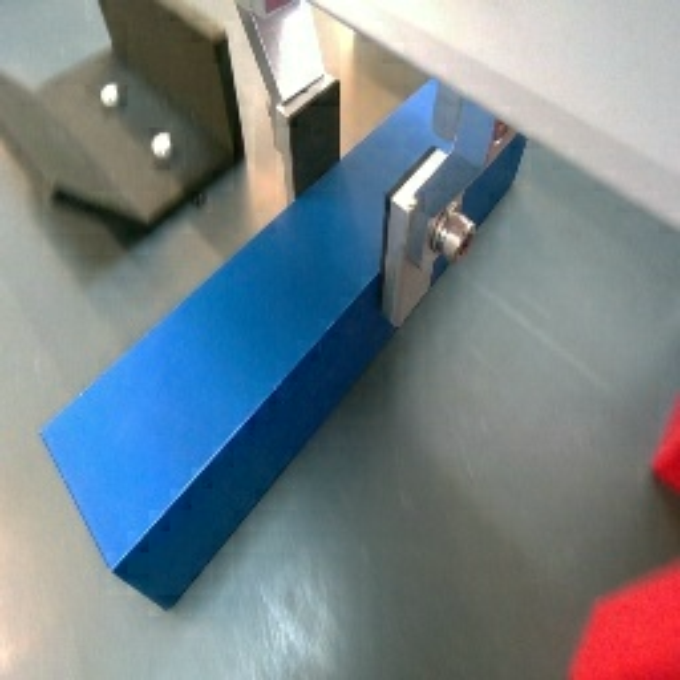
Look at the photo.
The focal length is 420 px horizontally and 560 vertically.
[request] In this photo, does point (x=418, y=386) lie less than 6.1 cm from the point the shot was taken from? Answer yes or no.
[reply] no
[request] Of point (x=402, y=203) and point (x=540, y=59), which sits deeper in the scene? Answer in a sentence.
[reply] Between point (x=402, y=203) and point (x=540, y=59), the one lying at greater depth is point (x=402, y=203).
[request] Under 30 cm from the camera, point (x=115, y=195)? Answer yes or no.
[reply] yes
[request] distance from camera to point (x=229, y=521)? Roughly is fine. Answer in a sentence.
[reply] From the viewpoint of this photo, point (x=229, y=521) is 12 cm away.
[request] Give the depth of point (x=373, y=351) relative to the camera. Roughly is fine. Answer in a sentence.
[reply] The distance between the lens and point (x=373, y=351) is 15 cm.
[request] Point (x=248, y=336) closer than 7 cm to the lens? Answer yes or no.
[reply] no
